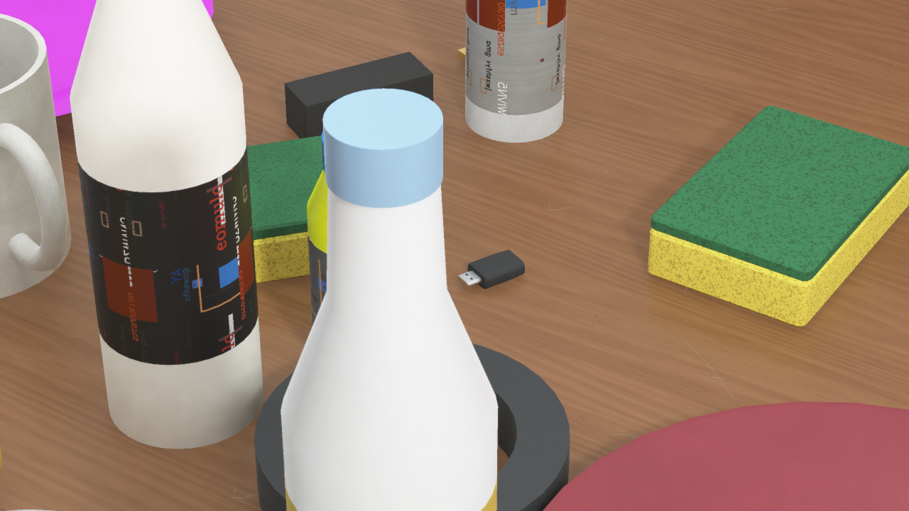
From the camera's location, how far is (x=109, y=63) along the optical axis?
0.663 metres

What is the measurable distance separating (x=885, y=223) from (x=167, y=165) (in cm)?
33.9

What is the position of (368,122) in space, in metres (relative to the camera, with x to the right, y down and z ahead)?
(-0.021, -0.033, 0.491)

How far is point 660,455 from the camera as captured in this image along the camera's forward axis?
0.709 m

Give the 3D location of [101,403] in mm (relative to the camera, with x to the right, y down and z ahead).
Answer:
(-137, 58, 767)

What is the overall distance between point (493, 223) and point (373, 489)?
35.8 cm

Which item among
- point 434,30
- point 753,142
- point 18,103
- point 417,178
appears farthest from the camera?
point 434,30

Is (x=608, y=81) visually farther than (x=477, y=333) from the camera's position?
Yes

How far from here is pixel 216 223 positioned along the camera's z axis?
69.6cm

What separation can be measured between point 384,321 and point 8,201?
33.9 cm

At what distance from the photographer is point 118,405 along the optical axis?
2.446 ft

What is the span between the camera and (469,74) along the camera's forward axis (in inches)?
36.36

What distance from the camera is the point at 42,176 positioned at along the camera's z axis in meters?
0.769

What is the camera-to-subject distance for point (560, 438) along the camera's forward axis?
0.712 m

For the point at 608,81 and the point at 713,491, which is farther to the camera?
the point at 608,81

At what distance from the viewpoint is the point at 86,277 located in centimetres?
83.7

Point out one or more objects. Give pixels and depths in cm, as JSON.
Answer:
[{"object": "plug", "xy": [493, 270], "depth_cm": 82.9}, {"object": "bottle", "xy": [388, 332], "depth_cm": 51.0}]

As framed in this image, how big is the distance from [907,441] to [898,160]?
0.591 ft
